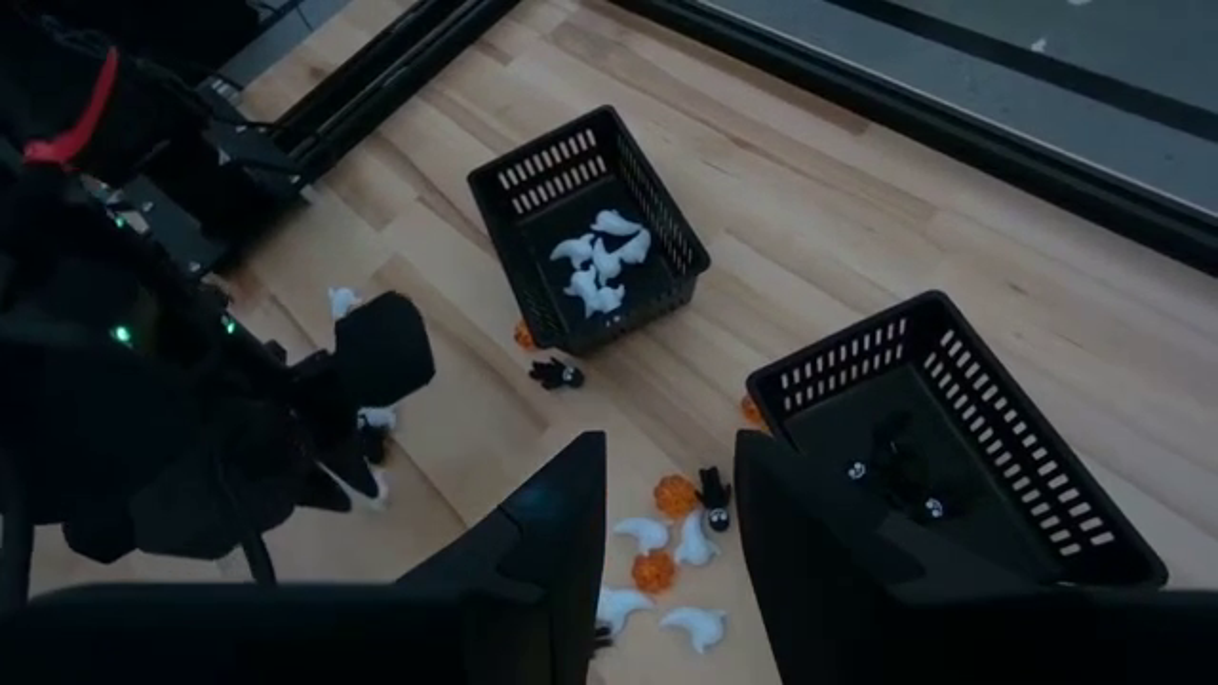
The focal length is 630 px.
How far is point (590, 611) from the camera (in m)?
0.087
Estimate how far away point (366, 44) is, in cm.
59.3
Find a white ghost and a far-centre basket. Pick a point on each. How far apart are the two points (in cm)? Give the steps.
White ghost: at (695, 619), depth: about 32.2 cm
Far-centre basket: at (581, 172), depth: about 45.9 cm
Gap across the image: about 27.6 cm
Depth gap = 45.9 - 32.2 = 13.7 cm
Straight-line distance = sqrt(gap across the image^2 + depth gap^2) = sqrt(27.6^2 + 13.7^2) = 30.8 cm
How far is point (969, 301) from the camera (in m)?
0.369
